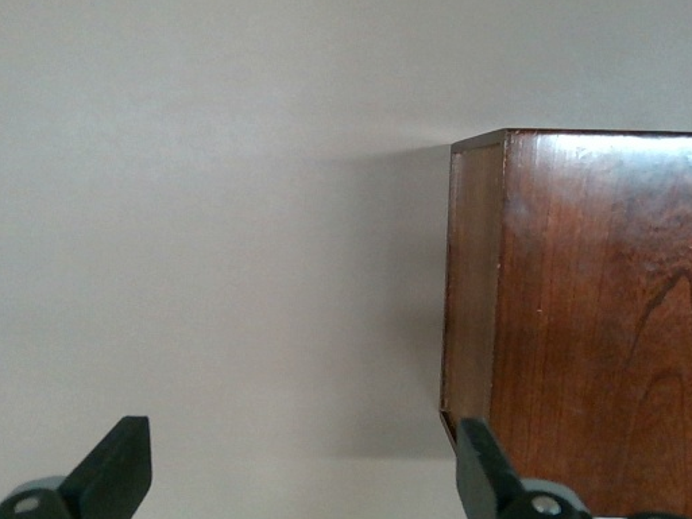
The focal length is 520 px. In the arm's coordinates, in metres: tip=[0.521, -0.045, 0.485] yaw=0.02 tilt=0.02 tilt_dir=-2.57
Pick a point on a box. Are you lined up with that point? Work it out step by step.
Box: at (629, 324)
Spot straight below the gripper: (333, 260)
Error right in the image ≈ 0.255 m
Error up in the image ≈ -0.034 m
Image right, in the arm's axes = (cos(yaw), sin(yaw)) = (cos(0.02), sin(0.02)) = (1.000, 0.020)
Image up, in the arm's axes = (-sin(yaw), cos(yaw)) = (-0.020, 1.000)
Move = error right × image right + error up × image up = 0.255 × (1.000, 0.020) + (-0.034) × (-0.020, 1.000) = (0.256, -0.029) m
New position = tip + move = (0.521, -0.045) + (0.256, -0.029) = (0.777, -0.074) m
Distance to move = √(0.256² + (-0.029)²) = 0.258 m
Lined up (within 0.02 m)? 0.258 ≥ 0.02, so no
